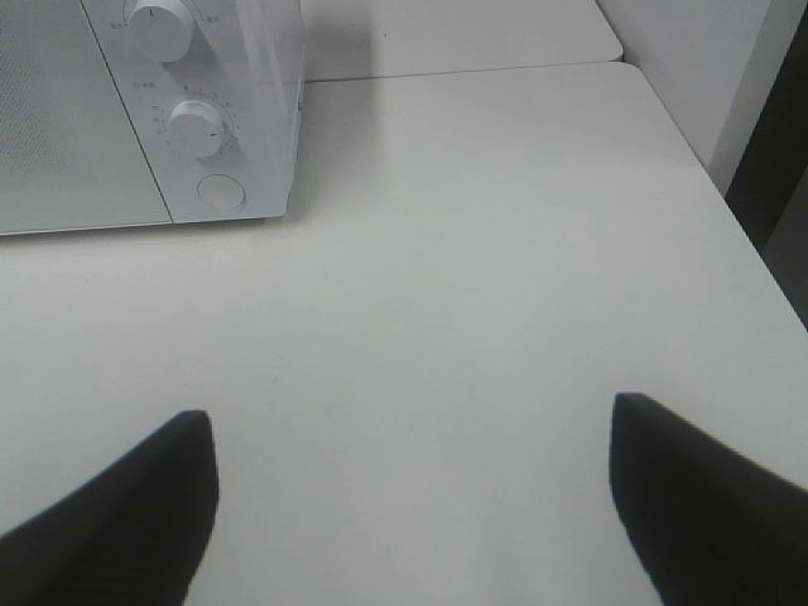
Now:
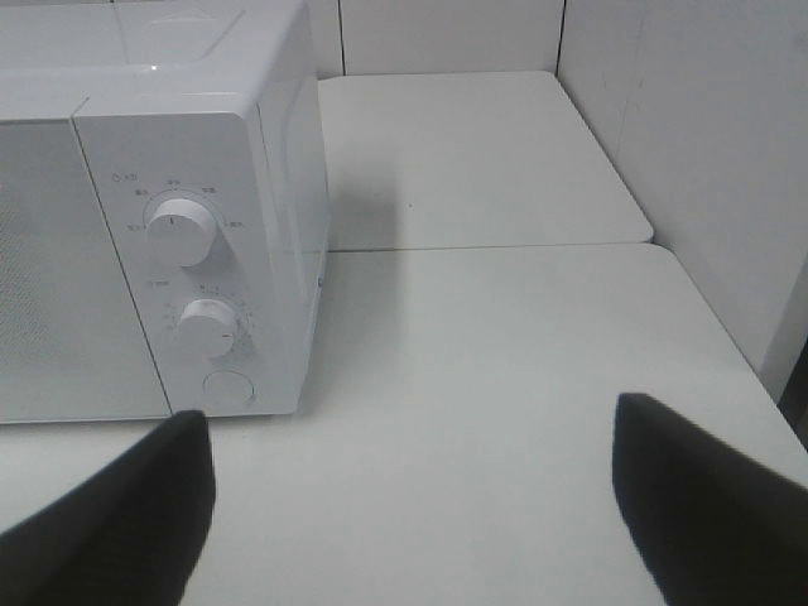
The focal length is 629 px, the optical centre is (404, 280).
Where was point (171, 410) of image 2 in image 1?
[171, 218]
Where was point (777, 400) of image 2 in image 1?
[724, 193]
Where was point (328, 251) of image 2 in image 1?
[306, 81]
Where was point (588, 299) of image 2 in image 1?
[557, 114]
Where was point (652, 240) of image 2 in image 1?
[621, 58]
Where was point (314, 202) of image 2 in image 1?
[288, 22]
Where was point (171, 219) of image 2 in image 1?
[150, 11]
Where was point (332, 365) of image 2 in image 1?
[316, 180]
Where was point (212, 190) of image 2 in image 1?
out of view
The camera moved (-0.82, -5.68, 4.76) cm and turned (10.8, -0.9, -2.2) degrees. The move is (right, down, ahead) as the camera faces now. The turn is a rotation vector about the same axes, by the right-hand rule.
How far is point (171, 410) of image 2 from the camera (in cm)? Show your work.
In image 1: (171, 218)
Lens distortion: small
Corrected for the turn = (171, 218) rotated by (-10.8, 0.9, 2.2) degrees = (183, 328)
Parallax in y = 328 - 410 = -82 px
Pixels from centre = 328 - 280 = 48 px
Depth = (focal length * move down - pixels from centre * move ahead) / parallax = (629 * (-5.68) - 48 * 4.76) / (-82) = (-3572.72 - 228.48) / (-82) = -3801.2 / (-82) = 46.4 cm
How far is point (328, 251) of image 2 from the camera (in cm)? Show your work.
In image 1: (306, 81)
Lens distortion: small
Corrected for the turn = (306, 81) rotated by (-10.8, 0.9, 2.2) degrees = (325, 203)
Parallax in y = 203 - 251 = -48 px
Pixels from centre = 203 - 280 = -77 px
Depth = (focal length * move down - pixels from centre * move ahead) / parallax = (629 * (-5.68) - (-77) * 4.76) / (-48) = (-3572.72 - (-366.52)) / (-48) = -3206.2 / (-48) = 66.8 cm
